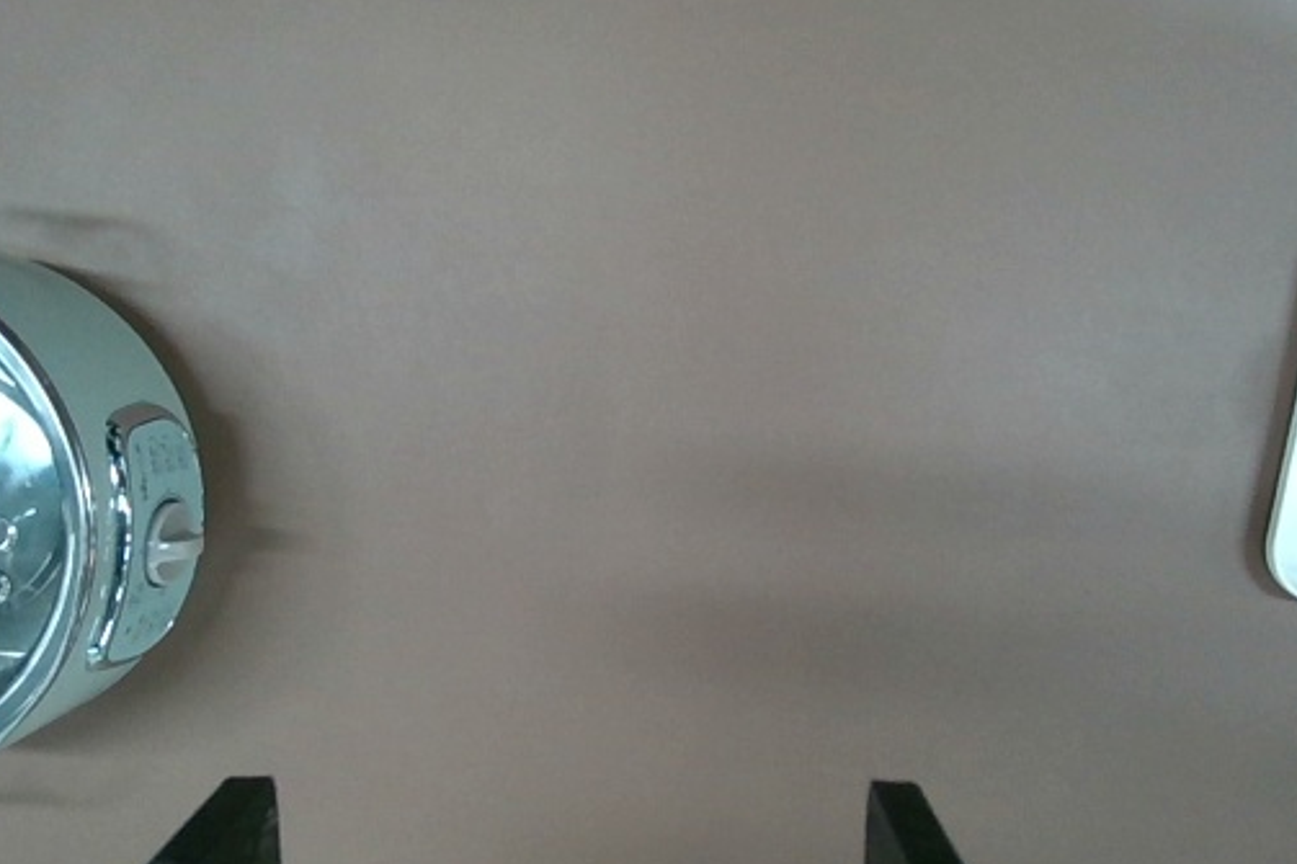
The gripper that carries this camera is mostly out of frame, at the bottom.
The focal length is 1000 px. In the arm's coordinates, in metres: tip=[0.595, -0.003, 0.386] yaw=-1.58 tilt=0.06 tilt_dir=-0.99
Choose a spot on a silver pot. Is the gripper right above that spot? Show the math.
Silver pot: at (3, 478)
Where the gripper would land: (580, 534)
Offset right in the picture ≈ -0.284 m
Offset up in the picture ≈ 0.041 m
Picture right, in the arm's axes = (cos(yaw), sin(yaw)) = (cos(-1.58), sin(-1.58)) = (-0.009, -1.000)
Picture up, in the arm's axes = (-sin(yaw), cos(yaw)) = (1.000, -0.009)
Move = offset right × picture right + offset up × picture up = -0.284 × (-0.009, -1.000) + 0.041 × (1.000, -0.009) = (0.044, 0.284) m
New position = tip + move = (0.595, -0.003) + (0.044, 0.284) = (0.639, 0.281) m
Length of the move = √(0.044² + 0.284²) = 0.287 m
Lined up (within 0.02 m)? 0.287 ≥ 0.02, so no
